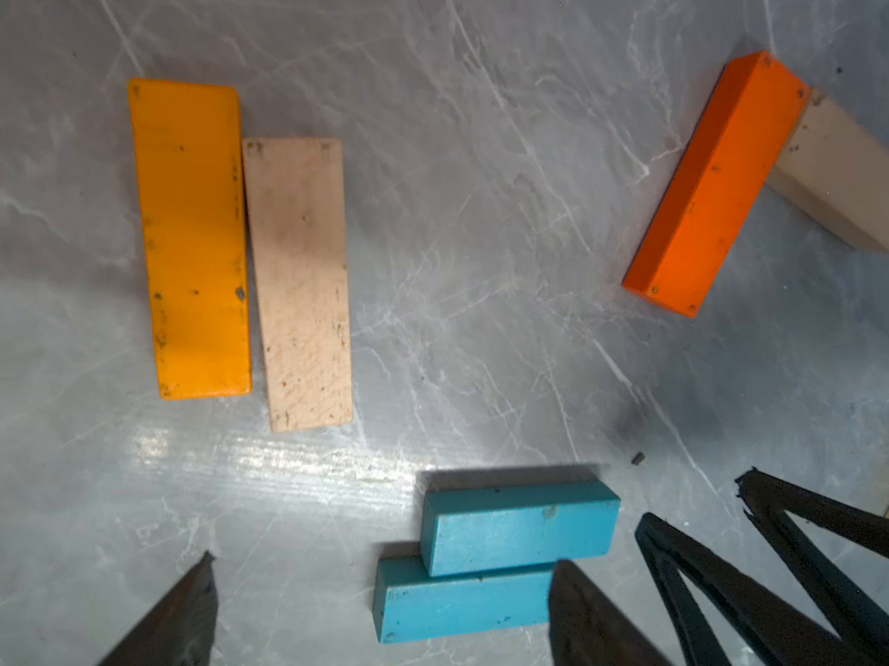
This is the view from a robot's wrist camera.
How far should I advance the hand so its fingertips are level with the orange-yellow block at (186, 118)?
Options: 0.071 m | 0.266 m | 0.138 m | 0.037 m

0.071 m

Please estimate how far the tan plank at (294, 169) lies ahead of the gripper tips along its pointing axis.
Options: 0.075 m | 0.037 m

0.075 m

I need to line up with the orange-yellow block at (186, 118). How far sideways?
Options: 0.055 m left | 0.055 m right

0.055 m left

Is the gripper currently to the right of the long teal-blue block at (514, 525), so that it must move left?
Options: Yes | No

No

how much further forward from the jaw tips to the long teal-blue block at (514, 525)
Options: 0.071 m | 0.016 m | 0.149 m | 0.034 m

0.071 m

How far laterally do the gripper fingers have to travel to be aligned with the orange block at (760, 96)?
Options: 0.138 m left | 0.138 m right

0.138 m right

Find how much the orange block at (760, 96) is above or below the end effector axis, per the wrist camera.
Options: 0.091 m down | 0.091 m up

0.091 m up

